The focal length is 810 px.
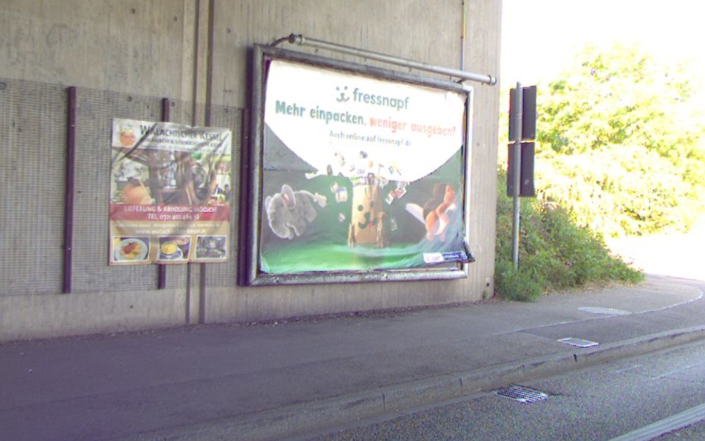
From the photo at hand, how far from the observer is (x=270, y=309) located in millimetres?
9703

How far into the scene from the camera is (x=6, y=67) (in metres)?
7.57

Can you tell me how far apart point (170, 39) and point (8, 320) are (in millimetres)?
3303

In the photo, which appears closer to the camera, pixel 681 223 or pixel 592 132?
pixel 681 223

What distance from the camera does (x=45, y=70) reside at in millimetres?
7823

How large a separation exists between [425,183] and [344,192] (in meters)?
1.49

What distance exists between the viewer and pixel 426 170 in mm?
11286

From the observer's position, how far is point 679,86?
5942cm

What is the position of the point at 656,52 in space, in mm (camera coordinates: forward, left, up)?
(60899, -22788, 12136)

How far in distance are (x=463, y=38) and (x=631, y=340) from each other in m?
4.88

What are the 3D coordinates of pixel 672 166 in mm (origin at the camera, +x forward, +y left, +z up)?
(50821, -19910, 3252)

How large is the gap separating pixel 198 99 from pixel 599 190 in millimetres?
43416

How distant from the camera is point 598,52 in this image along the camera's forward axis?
205 feet

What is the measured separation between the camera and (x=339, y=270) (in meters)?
10.3

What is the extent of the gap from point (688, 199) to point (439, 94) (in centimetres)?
4511

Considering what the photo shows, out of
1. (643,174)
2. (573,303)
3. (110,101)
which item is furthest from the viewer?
(643,174)

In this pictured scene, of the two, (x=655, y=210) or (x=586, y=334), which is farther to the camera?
(x=655, y=210)

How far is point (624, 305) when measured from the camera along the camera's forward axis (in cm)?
1213

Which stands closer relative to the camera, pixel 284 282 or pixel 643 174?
pixel 284 282

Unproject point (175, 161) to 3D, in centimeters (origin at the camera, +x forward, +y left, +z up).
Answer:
(875, 194, 62)

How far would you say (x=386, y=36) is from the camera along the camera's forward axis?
10.9 metres

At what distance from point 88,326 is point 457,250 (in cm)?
538

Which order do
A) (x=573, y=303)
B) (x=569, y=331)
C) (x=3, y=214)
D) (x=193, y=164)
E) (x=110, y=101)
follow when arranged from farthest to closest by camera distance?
(x=573, y=303), (x=569, y=331), (x=193, y=164), (x=110, y=101), (x=3, y=214)
